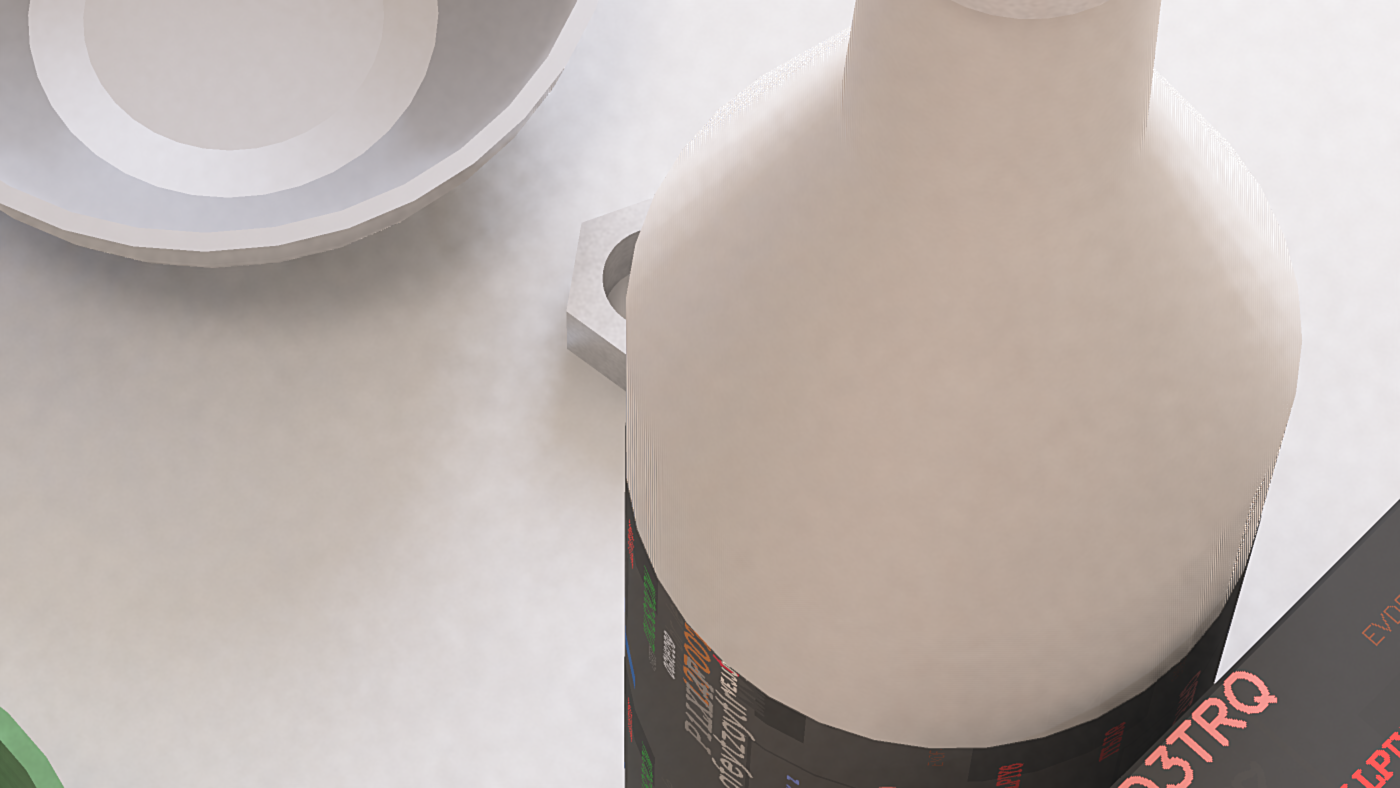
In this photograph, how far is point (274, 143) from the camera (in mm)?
802

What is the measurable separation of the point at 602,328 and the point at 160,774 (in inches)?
3.64

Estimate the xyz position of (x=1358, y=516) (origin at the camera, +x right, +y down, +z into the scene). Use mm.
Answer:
(98, 18, 783)

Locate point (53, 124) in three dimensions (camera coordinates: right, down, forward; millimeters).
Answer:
(-98, -41, 800)

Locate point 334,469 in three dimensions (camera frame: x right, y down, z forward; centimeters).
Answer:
(-5.5, 1.1, 78.4)

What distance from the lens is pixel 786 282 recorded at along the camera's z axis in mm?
555

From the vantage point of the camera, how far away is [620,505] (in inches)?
30.80

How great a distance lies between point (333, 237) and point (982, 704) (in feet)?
0.625

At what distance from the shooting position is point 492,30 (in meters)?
0.801

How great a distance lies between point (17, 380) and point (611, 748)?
0.351ft

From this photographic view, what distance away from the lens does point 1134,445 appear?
562 millimetres

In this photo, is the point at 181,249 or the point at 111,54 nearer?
the point at 181,249

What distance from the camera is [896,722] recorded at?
60.1 cm

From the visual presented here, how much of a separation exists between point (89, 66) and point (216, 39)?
0.020 m

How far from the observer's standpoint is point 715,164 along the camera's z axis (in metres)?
0.577

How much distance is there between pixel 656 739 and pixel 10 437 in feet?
0.528

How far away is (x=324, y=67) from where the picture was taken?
807 millimetres

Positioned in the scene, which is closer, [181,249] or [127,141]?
[181,249]

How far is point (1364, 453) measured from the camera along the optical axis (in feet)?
2.584

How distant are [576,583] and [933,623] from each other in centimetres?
20.8

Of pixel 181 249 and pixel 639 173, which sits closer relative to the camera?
pixel 181 249
